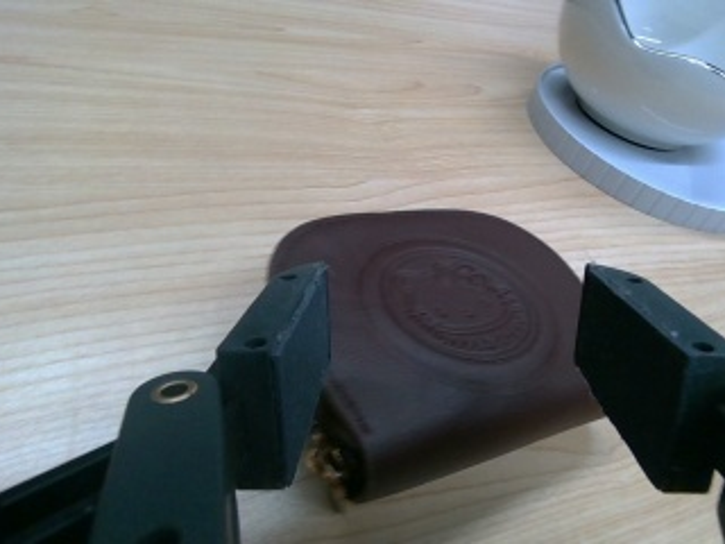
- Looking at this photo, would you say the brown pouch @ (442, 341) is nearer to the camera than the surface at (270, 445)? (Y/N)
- N
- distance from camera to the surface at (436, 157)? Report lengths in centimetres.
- Its depth is about 25.2 centimetres.
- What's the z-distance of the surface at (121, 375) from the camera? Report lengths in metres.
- The camera is 0.147 metres from the surface at (121, 375).
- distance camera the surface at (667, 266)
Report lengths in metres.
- Its depth is about 0.228 metres.
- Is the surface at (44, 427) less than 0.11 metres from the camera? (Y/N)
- N
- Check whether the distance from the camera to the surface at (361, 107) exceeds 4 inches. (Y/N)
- Y
